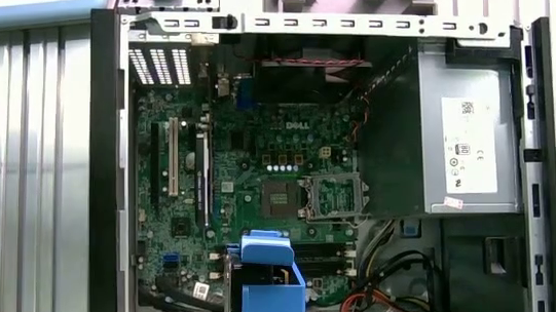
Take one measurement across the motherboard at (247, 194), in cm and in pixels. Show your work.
Actual size ≈ 24.8 cm
Edge pixels: (138, 191), (365, 198)
Apparent size = √((365 − 138)² + (198 − 191)²) = 227 px
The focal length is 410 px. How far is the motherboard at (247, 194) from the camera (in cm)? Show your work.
Distance = focal length × actual size / apparent size = 410 × 24.8 / 227 = 44.8 cm
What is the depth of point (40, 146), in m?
0.464
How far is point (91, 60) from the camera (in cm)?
29.9
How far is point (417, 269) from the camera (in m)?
0.472
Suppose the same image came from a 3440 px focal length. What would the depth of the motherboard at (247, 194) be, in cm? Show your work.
Distance = focal length × actual size / apparent size = 3440 × 24.8 / 227 = 375.8 cm
